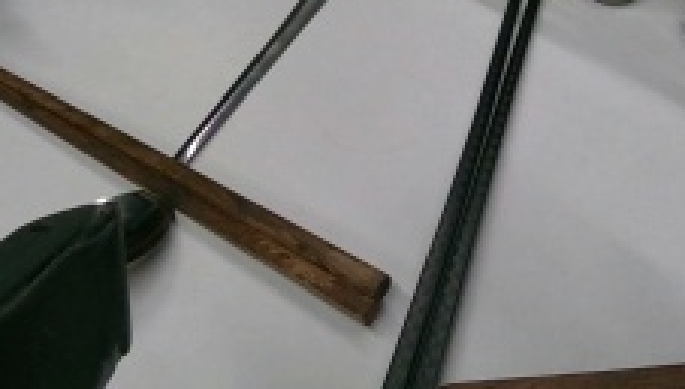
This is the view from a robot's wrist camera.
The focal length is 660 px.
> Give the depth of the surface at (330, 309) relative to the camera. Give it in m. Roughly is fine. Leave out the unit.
0.17
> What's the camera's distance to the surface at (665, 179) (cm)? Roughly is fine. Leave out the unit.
18
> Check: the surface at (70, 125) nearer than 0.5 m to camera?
yes
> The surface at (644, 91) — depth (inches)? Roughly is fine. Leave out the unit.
8
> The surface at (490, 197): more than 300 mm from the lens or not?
no
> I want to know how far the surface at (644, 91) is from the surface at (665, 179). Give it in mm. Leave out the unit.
38
